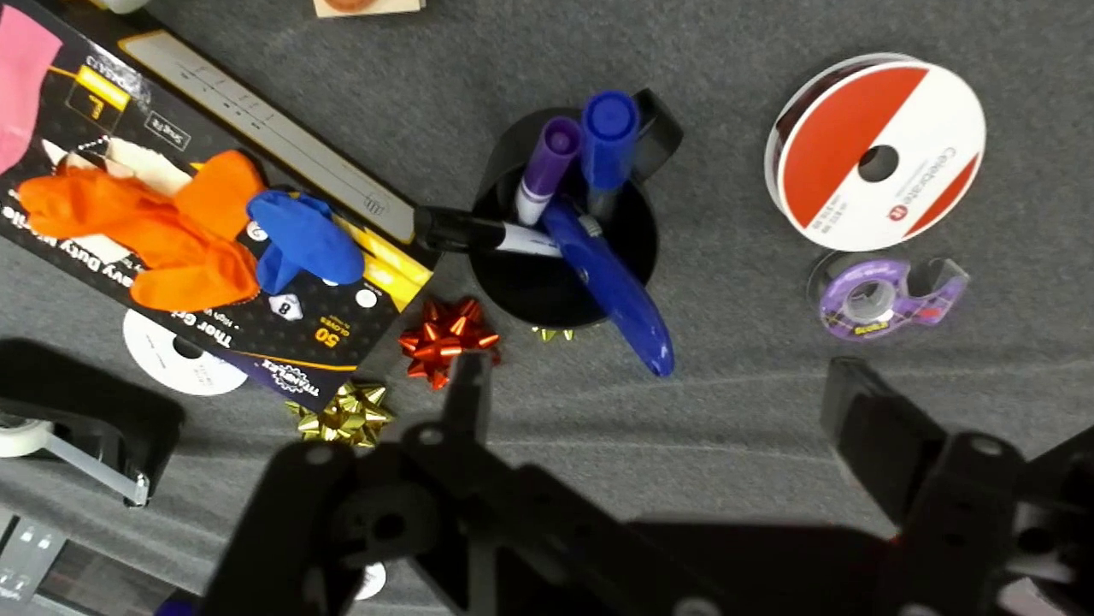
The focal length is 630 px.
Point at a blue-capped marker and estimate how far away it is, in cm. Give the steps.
Position in the image: (610, 141)
Edge pixels: (582, 157), (633, 158)
Size in pixels = √((633 − 582)² + (158 − 157)²) = 51 px
Real size ≈ 1.5 cm
Depth = focal length × real size ÷ size in pixels = 630 × 1.5 ÷ 51 = 18.5 cm
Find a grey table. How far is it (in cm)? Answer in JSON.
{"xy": [683, 462], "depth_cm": 47.1}
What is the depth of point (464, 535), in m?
0.098
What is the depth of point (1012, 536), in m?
0.087
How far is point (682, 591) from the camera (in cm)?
7.2
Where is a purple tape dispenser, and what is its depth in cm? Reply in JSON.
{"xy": [881, 296], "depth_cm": 36.8}
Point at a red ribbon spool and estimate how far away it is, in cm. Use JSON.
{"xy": [881, 159], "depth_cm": 32.4}
